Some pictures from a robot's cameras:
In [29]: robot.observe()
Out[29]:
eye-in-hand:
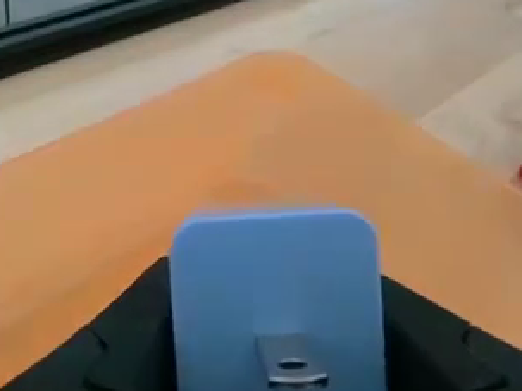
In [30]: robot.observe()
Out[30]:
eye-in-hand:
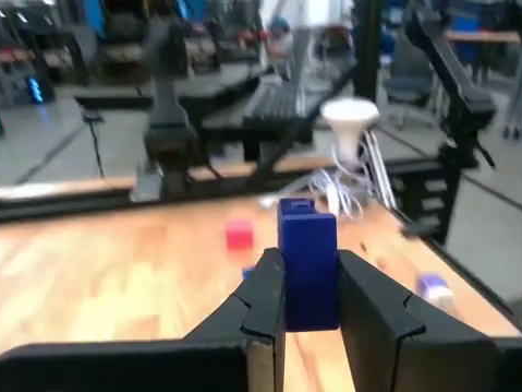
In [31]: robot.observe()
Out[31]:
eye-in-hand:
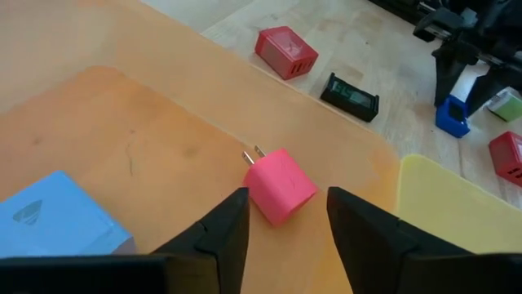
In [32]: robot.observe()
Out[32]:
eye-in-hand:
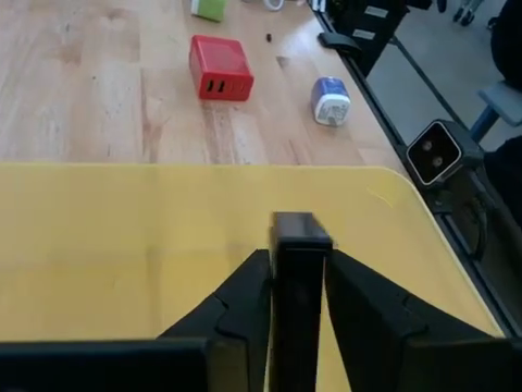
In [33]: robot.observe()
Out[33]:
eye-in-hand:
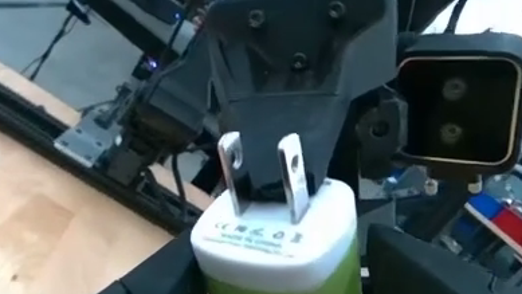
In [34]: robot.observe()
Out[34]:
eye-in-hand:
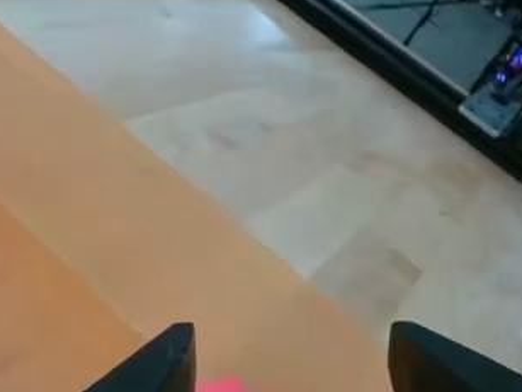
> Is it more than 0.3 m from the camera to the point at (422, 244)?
yes
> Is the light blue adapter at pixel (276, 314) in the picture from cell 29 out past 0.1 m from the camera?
no
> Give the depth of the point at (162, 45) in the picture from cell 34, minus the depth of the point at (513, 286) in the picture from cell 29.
0.159 m
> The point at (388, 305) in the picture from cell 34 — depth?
0.310 m
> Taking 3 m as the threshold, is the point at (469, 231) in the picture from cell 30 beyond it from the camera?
no
